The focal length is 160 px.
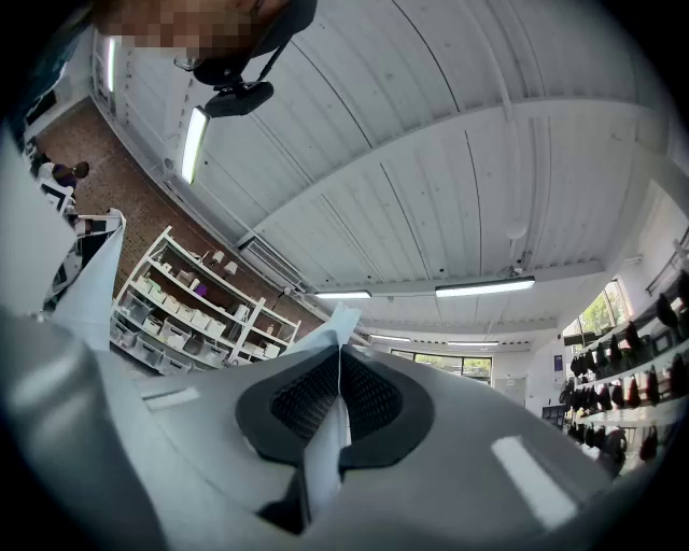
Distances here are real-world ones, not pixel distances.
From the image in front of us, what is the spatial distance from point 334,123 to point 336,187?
648 millimetres

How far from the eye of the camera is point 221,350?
2141 mm

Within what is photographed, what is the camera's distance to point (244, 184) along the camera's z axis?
1.90m

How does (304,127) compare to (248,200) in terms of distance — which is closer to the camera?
(304,127)

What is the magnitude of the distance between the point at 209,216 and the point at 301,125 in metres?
2.95

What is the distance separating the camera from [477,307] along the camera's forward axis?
2532 millimetres

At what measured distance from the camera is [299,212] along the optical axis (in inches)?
82.05

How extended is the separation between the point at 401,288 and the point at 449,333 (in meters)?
2.13

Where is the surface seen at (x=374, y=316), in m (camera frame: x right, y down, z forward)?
(0.890, 1.341, 4.468)

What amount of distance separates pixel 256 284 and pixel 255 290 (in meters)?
0.13

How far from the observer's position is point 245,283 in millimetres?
3326

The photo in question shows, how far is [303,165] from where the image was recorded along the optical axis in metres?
1.50

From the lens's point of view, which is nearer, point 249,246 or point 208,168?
point 208,168

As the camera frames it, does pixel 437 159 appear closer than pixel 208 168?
Yes

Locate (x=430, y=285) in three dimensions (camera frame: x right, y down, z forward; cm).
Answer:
(132.6, 24.3, 229.0)

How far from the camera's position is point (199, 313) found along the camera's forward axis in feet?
6.61

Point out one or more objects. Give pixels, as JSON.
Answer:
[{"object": "tablecloth", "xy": [329, 431]}]

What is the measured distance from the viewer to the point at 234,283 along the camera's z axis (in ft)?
10.25
